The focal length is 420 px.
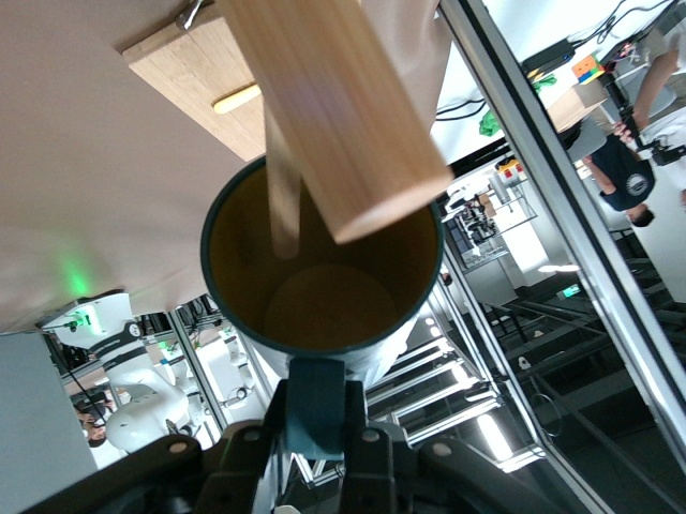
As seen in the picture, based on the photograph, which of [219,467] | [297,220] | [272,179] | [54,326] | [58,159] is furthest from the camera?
[54,326]

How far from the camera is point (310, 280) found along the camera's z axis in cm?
23.3

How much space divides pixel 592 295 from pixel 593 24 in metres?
0.77

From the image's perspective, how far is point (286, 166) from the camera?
0.11 meters

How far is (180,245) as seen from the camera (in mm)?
1021

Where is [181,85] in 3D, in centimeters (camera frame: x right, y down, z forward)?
(-17.7, -19.0, 44.4)

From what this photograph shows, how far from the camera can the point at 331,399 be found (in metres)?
0.13

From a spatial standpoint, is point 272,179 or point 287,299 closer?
point 272,179

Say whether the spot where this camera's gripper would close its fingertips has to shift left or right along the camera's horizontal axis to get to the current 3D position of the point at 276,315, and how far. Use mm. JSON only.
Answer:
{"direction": "left", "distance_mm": 27}

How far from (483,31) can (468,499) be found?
1.817 ft

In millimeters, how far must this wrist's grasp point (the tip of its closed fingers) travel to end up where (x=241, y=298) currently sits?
59

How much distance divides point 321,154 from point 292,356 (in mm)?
76

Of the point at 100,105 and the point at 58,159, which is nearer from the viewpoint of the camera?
the point at 100,105

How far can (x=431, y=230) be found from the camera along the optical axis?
0.15 m

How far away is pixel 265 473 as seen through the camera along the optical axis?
101mm

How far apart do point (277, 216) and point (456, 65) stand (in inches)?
29.95

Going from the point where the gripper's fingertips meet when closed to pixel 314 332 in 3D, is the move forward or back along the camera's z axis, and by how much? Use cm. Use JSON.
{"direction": "forward", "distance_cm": 5.5}

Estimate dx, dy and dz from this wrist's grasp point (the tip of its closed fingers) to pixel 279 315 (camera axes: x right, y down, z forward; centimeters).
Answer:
(-2.5, -3.3, 5.8)

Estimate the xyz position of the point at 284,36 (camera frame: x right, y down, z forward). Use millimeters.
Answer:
(-11, -39, 72)

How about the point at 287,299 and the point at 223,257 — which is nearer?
the point at 223,257

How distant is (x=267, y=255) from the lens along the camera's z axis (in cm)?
19.6

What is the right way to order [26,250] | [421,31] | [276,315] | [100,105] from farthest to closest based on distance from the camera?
[26,250]
[421,31]
[100,105]
[276,315]

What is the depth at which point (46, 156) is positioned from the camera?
475 mm

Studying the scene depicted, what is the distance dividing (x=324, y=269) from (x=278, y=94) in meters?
0.17

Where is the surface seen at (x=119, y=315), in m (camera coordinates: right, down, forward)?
(-0.608, 0.145, 1.107)

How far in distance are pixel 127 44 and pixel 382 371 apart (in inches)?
15.15

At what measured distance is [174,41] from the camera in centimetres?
38.2
